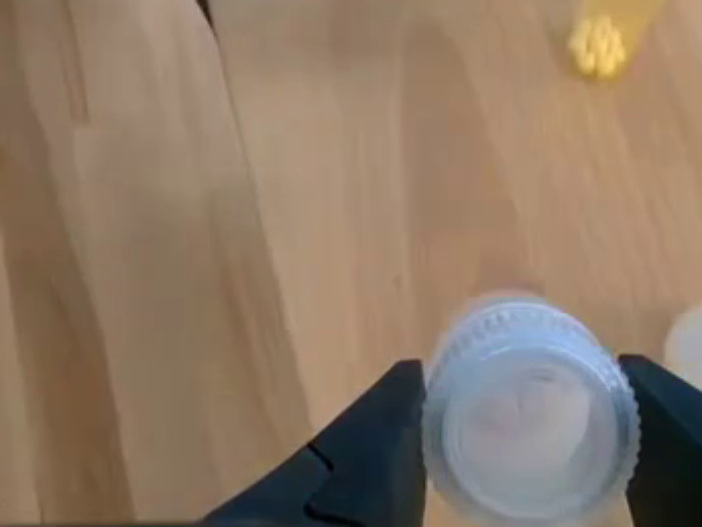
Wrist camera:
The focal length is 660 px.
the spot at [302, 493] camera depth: 6 centimetres
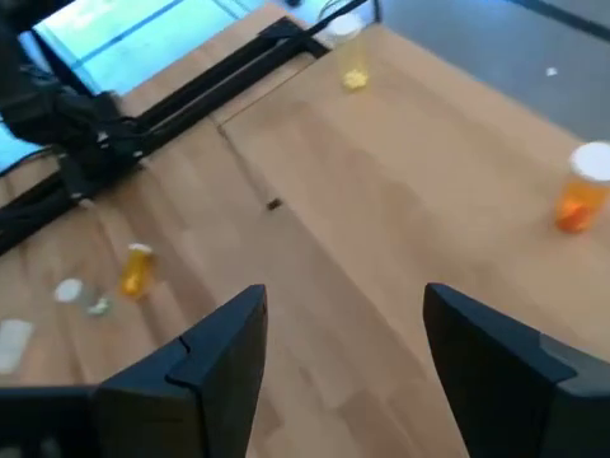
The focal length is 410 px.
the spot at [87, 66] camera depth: 254 centimetres
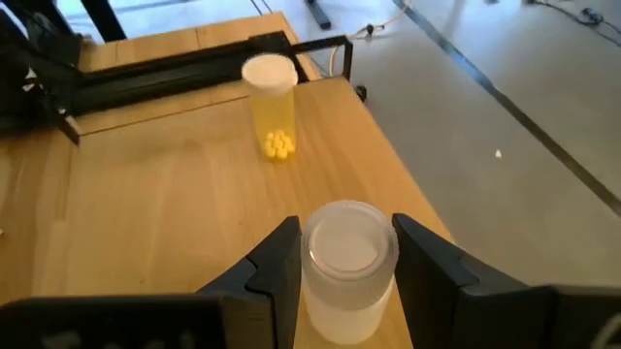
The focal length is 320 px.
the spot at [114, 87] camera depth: 45 centimetres
